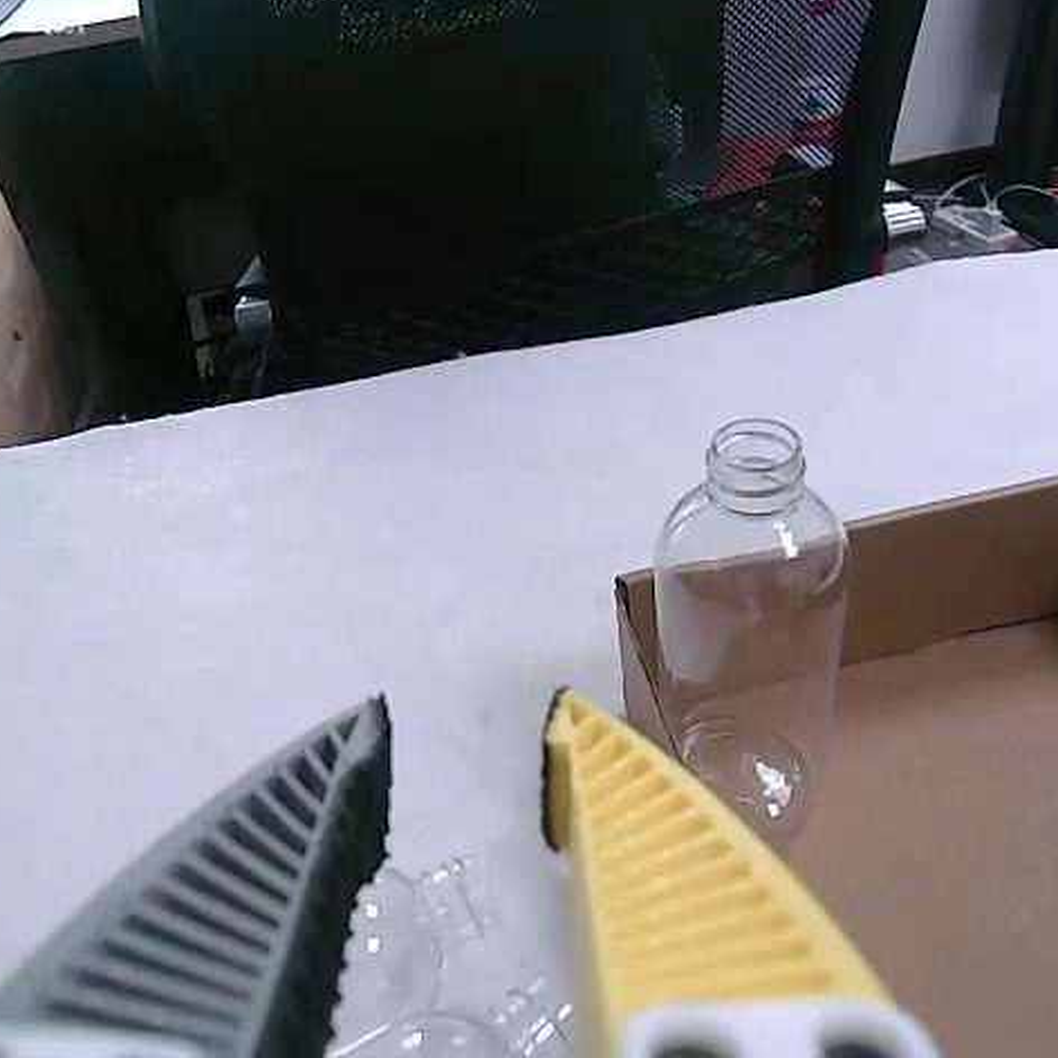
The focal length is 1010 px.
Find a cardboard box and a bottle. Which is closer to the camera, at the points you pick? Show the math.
Cardboard box: pixel (991, 843), depth ≈ 25.1 cm
Bottle: pixel (752, 552), depth ≈ 20.3 cm
Compare the depths: 20.3 < 25.1
Closer to the camera: bottle
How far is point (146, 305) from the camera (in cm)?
147.2
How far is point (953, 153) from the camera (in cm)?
184.5
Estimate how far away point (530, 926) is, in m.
0.249
